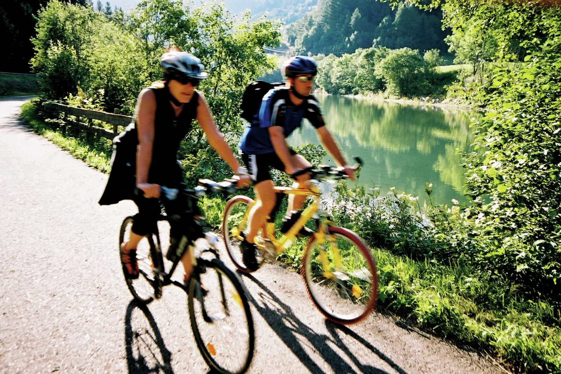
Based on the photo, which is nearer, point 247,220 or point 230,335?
point 230,335

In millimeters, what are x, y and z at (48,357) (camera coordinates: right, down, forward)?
(-1611, 1184, 2580)

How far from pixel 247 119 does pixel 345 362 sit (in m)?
2.41

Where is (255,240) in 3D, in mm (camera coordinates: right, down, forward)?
(-254, 537, 3723)

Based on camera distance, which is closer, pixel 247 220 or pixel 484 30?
pixel 247 220

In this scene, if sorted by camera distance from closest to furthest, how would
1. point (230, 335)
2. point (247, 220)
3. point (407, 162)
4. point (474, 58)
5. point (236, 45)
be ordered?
point (230, 335) < point (247, 220) < point (236, 45) < point (407, 162) < point (474, 58)

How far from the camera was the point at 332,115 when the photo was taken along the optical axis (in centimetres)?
4381

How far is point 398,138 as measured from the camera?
1088 inches

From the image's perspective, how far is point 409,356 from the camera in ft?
8.83

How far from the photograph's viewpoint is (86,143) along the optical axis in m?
10.7

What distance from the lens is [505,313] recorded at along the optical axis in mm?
3238

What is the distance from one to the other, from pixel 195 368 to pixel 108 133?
8.95 m

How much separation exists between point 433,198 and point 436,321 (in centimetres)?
404

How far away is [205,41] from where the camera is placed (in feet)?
35.0

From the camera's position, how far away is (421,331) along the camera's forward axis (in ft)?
9.87

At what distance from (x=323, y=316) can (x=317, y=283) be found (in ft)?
1.49

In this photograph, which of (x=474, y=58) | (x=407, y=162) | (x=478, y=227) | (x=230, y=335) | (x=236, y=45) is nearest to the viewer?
(x=230, y=335)

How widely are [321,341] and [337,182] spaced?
4967 millimetres

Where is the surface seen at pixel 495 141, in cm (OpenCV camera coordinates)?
(286, -60, 495)

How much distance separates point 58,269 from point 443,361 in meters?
3.65

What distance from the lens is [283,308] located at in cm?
328

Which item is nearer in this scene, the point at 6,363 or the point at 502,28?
the point at 6,363

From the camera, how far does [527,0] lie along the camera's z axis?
671 centimetres
